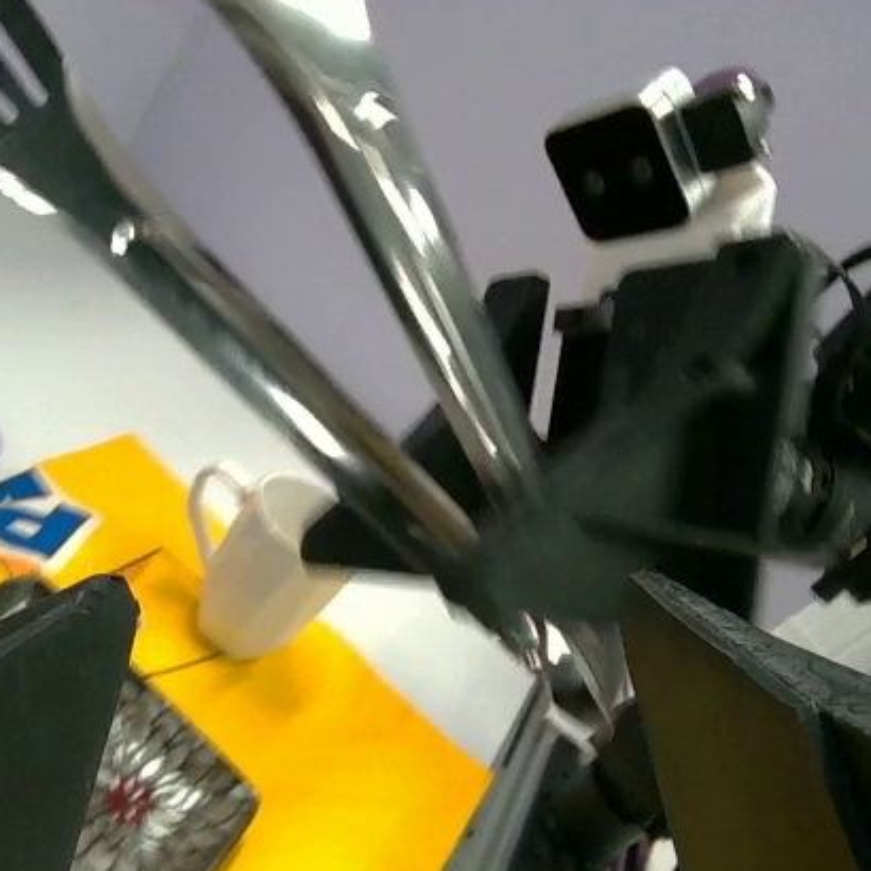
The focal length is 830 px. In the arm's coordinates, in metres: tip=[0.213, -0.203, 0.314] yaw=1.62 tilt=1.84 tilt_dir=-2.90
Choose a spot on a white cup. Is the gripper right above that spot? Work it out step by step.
White cup: at (262, 561)
Going straight down, the gripper lands: below the image
Error right in the image ≈ 0.047 m
Error up in the image ≈ 0.288 m
Image right, in the arm's axes = (cos(yaw), sin(yaw)) = (cos(1.62), sin(1.62)) = (-0.049, 0.999)
Image up, in the arm's axes = (-sin(yaw), cos(yaw)) = (-0.999, -0.049)
Move = error right * image right + error up * image up = 0.047 * (-0.049, 0.999) + 0.288 * (-0.999, -0.049) = (-0.290, 0.033) m
Goal = tip + move = (0.213, -0.203) + (-0.290, 0.033) = (-0.077, -0.170) m
Length of the move = sqrt((-0.290)^2 + 0.033^2) = 0.292 m
Lined up (within 0.02 m)? 0.292 >= 0.02, so no
